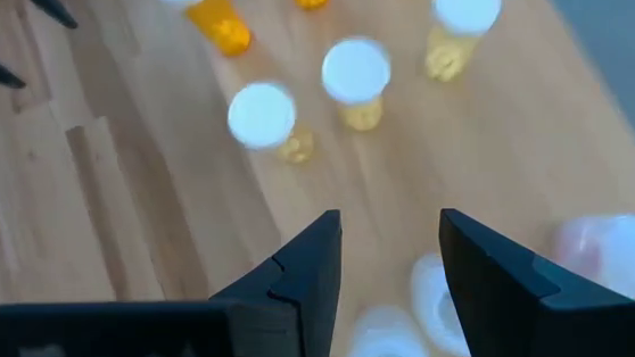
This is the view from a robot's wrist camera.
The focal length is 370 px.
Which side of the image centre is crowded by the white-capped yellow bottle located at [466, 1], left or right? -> Right
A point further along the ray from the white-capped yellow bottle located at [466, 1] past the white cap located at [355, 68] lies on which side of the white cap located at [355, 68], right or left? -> Left
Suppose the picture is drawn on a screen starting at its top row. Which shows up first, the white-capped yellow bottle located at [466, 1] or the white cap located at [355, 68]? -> The white-capped yellow bottle
